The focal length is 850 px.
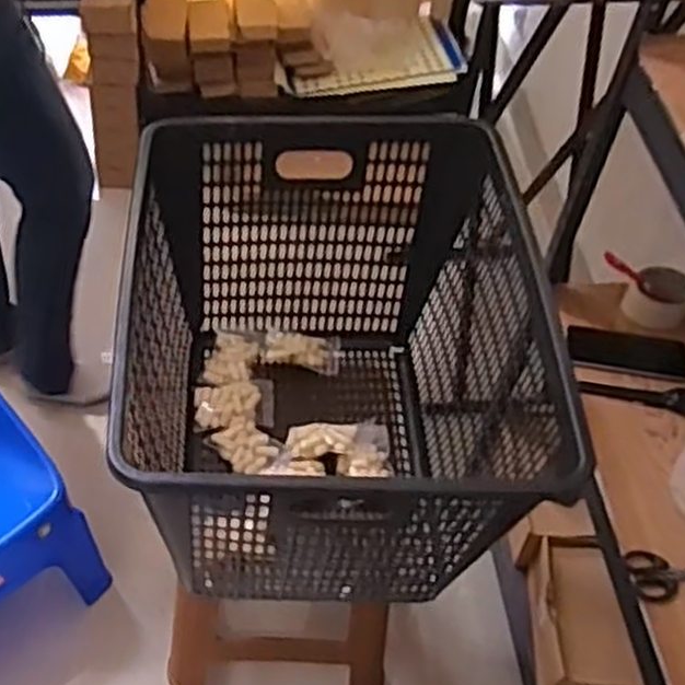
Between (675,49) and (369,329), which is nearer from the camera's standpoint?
(675,49)

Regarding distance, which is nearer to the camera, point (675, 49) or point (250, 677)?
point (675, 49)

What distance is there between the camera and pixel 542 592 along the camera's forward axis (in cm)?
140.4

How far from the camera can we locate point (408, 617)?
5.074ft

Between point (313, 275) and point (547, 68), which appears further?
point (547, 68)

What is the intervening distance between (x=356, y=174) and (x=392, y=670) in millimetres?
864

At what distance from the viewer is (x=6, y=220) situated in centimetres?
183.3

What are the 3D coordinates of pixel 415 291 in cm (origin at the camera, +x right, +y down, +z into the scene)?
(9.4, -6.2, 129.2)

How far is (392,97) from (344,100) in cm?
14.1

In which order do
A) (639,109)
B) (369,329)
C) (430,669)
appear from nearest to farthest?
(639,109) < (369,329) < (430,669)

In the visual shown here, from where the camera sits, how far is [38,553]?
1332 millimetres

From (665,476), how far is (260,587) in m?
0.558

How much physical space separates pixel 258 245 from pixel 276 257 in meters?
0.030

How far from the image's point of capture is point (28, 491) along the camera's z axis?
1.346 metres

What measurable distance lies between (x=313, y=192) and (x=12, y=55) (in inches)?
23.49

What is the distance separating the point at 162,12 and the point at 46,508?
1.731 meters

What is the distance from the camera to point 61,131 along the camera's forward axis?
1.532 m

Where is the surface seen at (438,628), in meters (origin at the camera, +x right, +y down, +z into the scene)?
(0.181, 0.539, 1.580)

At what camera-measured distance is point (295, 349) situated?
1.280 metres

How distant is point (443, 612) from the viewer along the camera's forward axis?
5.256 ft

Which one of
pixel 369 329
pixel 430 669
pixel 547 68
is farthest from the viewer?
pixel 547 68

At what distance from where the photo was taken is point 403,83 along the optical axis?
281.7cm

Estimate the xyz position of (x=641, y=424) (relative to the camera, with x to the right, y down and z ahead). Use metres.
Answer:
(0.399, 0.123, 1.258)
